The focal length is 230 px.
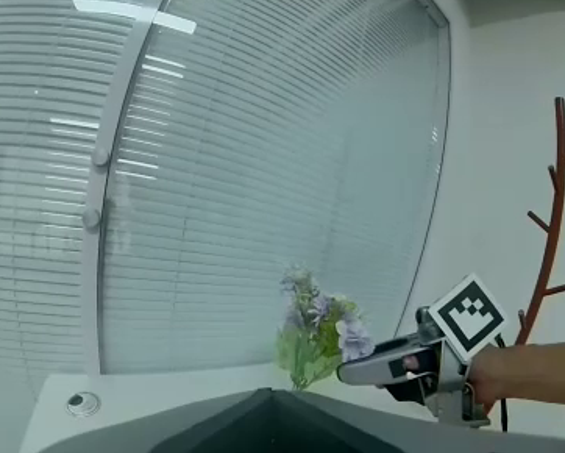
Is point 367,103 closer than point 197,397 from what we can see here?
No

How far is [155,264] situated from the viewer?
0.432 meters

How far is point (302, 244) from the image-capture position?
612 mm

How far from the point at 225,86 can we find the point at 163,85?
12.7 centimetres

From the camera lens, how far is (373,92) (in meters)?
0.698

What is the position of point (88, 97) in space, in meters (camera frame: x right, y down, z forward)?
(-0.337, -0.248, 0.334)

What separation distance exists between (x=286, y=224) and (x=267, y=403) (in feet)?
1.657

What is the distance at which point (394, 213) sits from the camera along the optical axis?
0.807 meters

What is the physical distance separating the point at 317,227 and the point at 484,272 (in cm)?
70.4

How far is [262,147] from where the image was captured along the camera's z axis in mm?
531

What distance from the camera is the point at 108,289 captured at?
15.15 inches

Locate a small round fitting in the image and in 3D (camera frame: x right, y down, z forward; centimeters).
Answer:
(83,406), at (-36.1, 30.6, 26.0)

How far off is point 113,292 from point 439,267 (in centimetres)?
110.5

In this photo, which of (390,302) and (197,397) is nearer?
(197,397)

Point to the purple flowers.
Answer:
(319, 322)

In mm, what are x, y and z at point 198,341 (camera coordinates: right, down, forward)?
(-198, 266, 490)

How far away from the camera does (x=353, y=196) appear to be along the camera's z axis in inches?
27.14

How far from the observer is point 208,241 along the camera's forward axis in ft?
1.596
